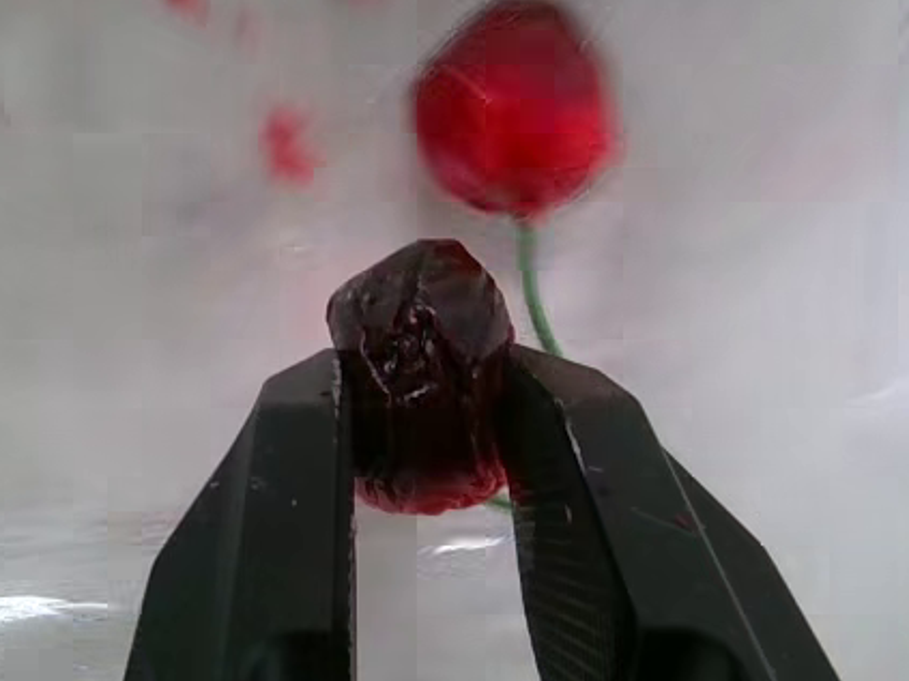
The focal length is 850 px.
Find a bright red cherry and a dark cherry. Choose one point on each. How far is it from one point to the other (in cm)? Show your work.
Bright red cherry: at (514, 110), depth ≈ 13.1 cm
Dark cherry: at (413, 353), depth ≈ 9.1 cm
Offset in the image plane ≈ 4.0 cm
Depth offset = 13.1 - 9.1 = 4.0 cm
Total distance = √(offset in the image plane² + depth offset²) = √(4.0² + 4.0²) = 5.7 cm
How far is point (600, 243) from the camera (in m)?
0.141
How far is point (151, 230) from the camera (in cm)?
13.1
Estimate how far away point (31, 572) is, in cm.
13.2
